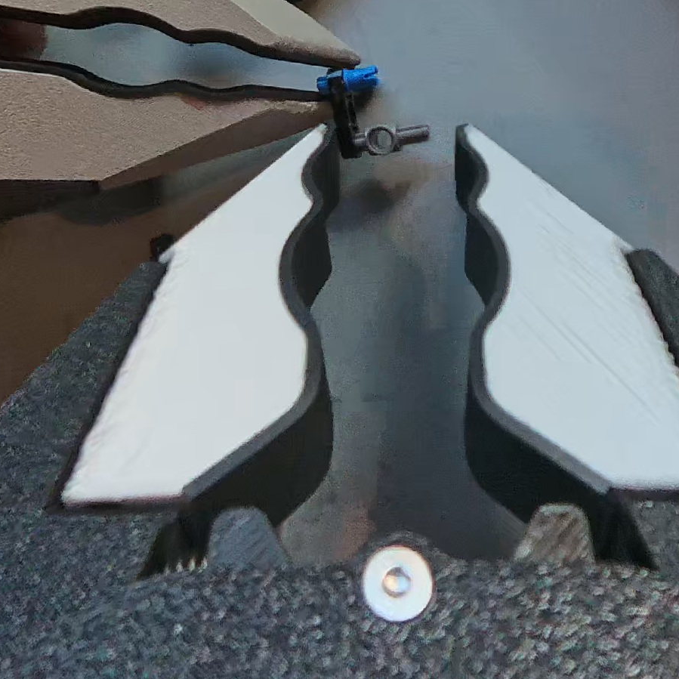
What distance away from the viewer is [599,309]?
0.083 m

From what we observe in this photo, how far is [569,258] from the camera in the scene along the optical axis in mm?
91

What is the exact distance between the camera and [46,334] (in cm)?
20.7

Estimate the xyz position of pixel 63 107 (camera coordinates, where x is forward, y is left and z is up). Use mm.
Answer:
(133, 61, 52)

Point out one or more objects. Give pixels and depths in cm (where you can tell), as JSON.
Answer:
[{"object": "black connector", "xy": [348, 124]}, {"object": "blue pin", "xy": [350, 76], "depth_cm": 14.2}, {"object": "small grey pin", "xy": [393, 137], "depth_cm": 14.9}, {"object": "table", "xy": [658, 174], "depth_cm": 12.9}]

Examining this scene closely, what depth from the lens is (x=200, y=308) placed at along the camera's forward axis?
8.8 centimetres

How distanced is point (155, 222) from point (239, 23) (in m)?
0.078

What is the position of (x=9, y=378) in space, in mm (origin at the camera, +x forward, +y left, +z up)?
(212, 102, -8)

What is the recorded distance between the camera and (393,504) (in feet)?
0.511

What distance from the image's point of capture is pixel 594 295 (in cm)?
8.5

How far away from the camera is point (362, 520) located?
159 mm

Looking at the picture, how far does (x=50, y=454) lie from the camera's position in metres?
0.074
